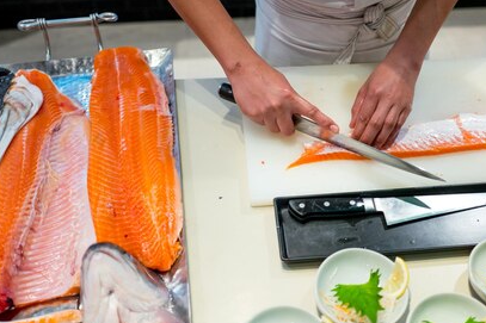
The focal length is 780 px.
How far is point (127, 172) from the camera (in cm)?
105.8
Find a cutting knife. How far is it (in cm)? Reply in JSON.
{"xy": [400, 205], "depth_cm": 102.5}
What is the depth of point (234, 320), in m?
0.92
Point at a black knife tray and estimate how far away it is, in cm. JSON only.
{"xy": [424, 229], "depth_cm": 100.4}
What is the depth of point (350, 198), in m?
1.02
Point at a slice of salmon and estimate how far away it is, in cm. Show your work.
Pixel: (32, 211)
Edge pixels: (1, 311), (63, 94)
Span in pixels = √((63 − 1)² + (311 − 94)²) = 226 px
Actual span ≈ 29.4 cm
Depth = focal length × actual span / span in pixels = 780 × 29.4 / 226 = 101.5 cm
